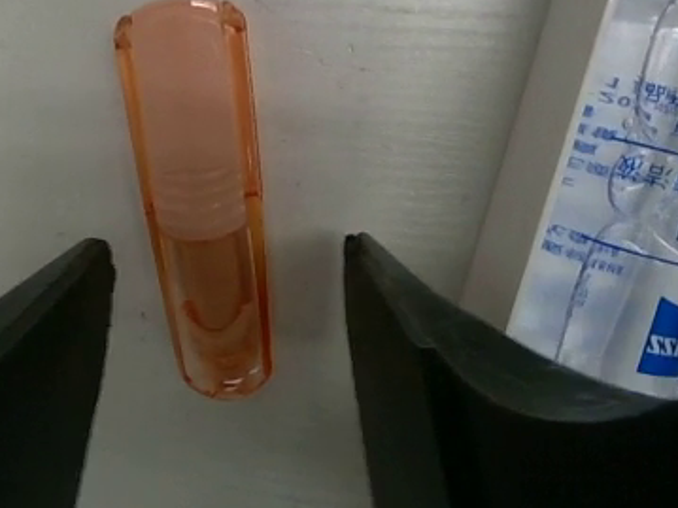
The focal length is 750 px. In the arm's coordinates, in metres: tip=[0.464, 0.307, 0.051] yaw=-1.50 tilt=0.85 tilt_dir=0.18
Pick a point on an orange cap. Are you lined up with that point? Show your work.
Orange cap: pixel (180, 46)
Going straight down, the gripper lands at: (230, 247)
Gap right in the picture ≈ -0.008 m
Gap up in the picture ≈ 0.041 m
Picture right, in the arm's axes = (cos(yaw), sin(yaw)) = (cos(-1.50), sin(-1.50)) = (0.071, -0.997)
Picture up, in the arm's axes = (-sin(yaw), cos(yaw)) = (0.997, 0.071)
Move = gap right * picture right + gap up * picture up = -0.008 * (0.071, -0.997) + 0.041 * (0.997, 0.071) = (0.040, 0.011) m
Target = tip + move = (0.464, 0.307) + (0.040, 0.011) = (0.504, 0.318) m
Distance to move = sqrt(0.040^2 + 0.011^2) = 0.041 m
Lined up (within 0.02 m)? 0.041 >= 0.02, so no
